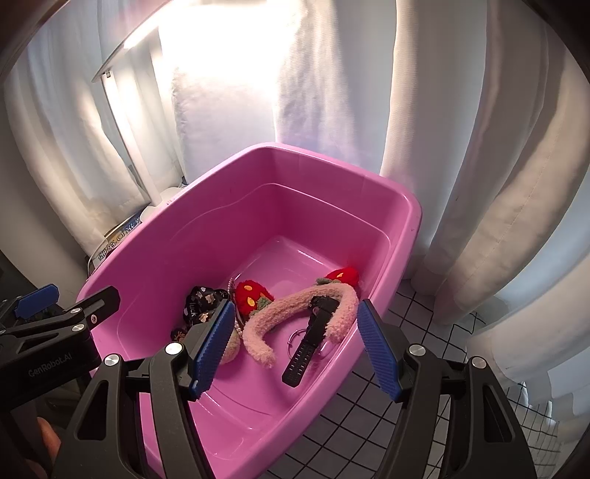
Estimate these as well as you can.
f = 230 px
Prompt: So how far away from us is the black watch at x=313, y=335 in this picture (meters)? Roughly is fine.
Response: 0.27

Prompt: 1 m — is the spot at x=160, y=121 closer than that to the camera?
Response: Yep

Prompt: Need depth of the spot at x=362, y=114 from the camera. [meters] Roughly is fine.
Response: 0.21

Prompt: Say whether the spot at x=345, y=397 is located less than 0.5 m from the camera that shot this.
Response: Yep

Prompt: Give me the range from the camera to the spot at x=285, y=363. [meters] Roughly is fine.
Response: 0.30

